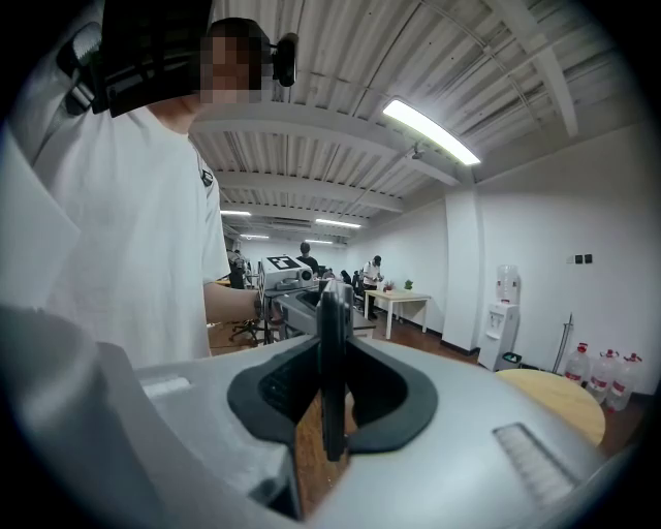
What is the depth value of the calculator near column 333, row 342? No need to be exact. 4 inches
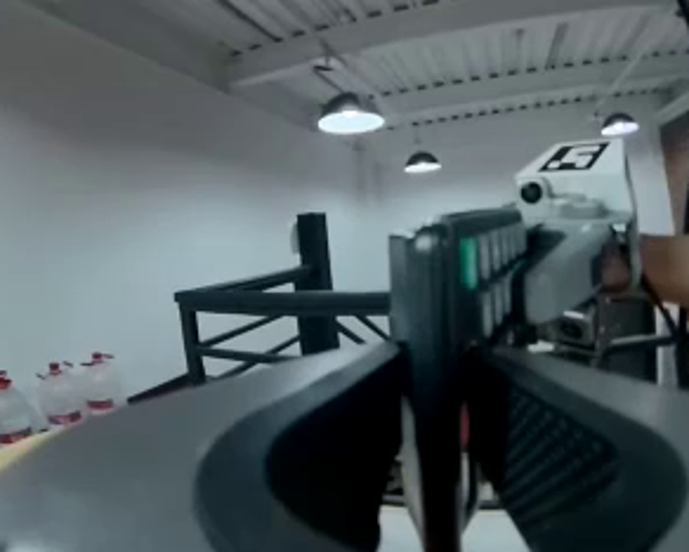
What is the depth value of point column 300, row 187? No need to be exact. 171 inches
